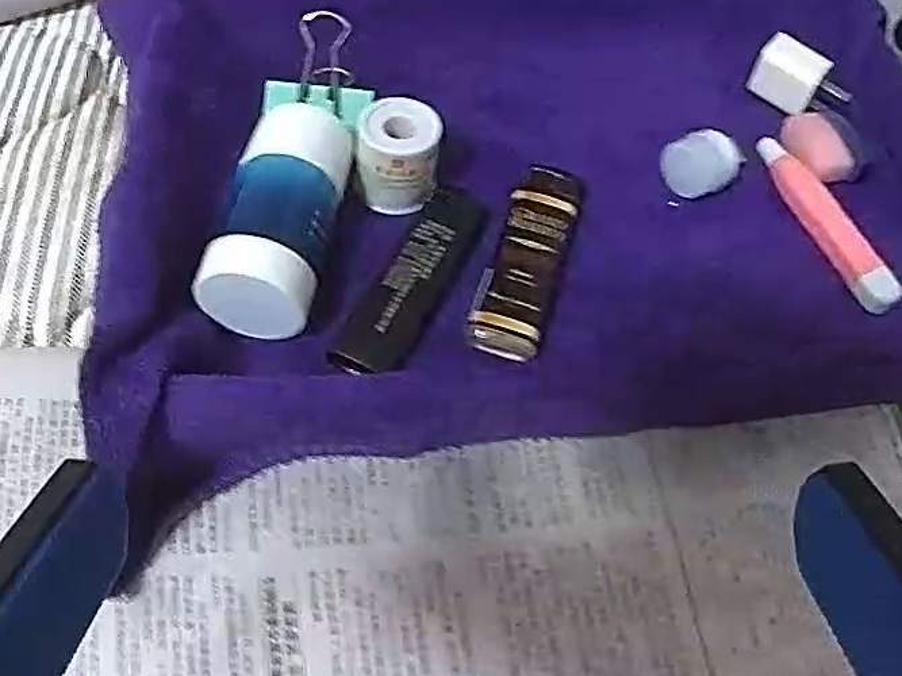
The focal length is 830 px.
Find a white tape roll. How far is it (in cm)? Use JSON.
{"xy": [395, 141], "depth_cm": 28.2}
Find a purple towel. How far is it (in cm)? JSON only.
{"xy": [703, 311], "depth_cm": 28.6}
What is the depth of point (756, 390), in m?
0.24
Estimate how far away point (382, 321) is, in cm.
25.7
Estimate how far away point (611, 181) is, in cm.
32.1
